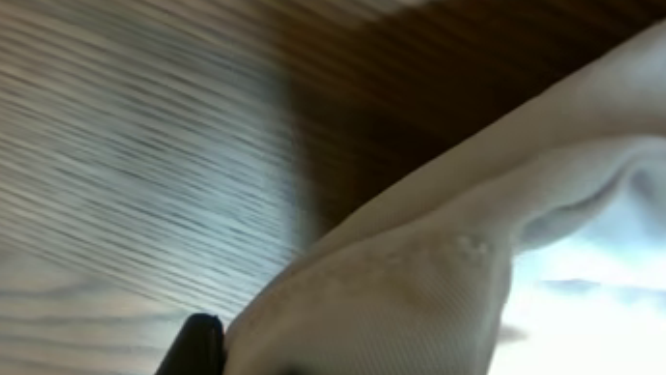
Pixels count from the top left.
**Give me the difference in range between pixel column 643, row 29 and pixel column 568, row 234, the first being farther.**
1.0 inches.

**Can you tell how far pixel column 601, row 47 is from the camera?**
6.9 inches.

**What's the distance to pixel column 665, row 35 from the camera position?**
6.7 inches.

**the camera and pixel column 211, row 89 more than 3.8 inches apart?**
Yes.

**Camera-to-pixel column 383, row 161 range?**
7.4 inches.

